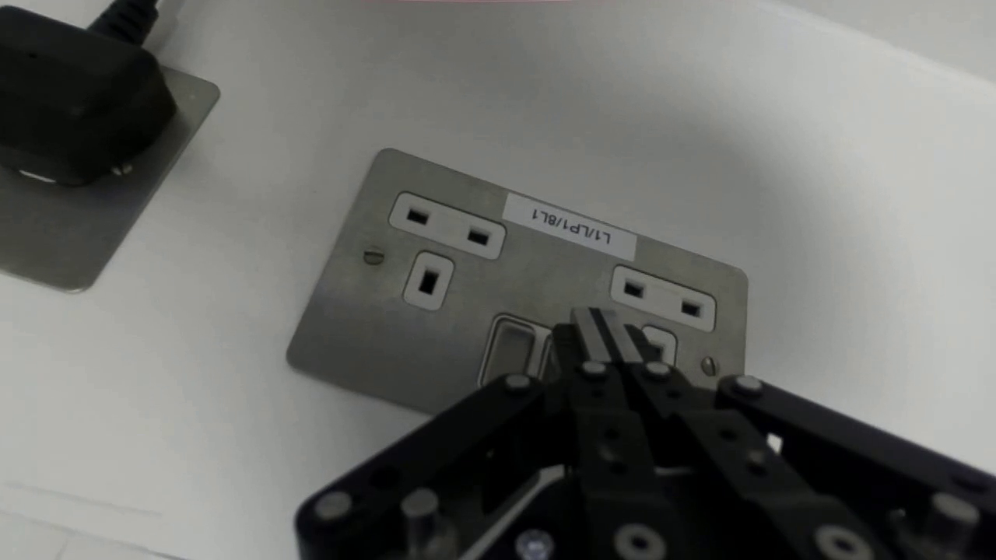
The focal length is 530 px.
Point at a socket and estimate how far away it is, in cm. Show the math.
Pixel: (426, 218)
Opposite edges: (394, 207), (502, 244)
Size in the image = sqrt((502 - 394)^2 + (244 - 207)^2) = 114 px
Real size ≈ 4.0 cm
Depth = focal length * real size / size in the image = 530 * 4.0 / 114 = 18.6 cm
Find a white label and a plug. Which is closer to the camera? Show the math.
White label: pixel (534, 215), depth ≈ 19.6 cm
Plug: pixel (88, 106), depth ≈ 15.3 cm
Comparison: 15.3 < 19.6
Closer to the camera: plug
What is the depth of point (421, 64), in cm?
21.4
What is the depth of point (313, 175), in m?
0.185
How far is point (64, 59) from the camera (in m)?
0.155
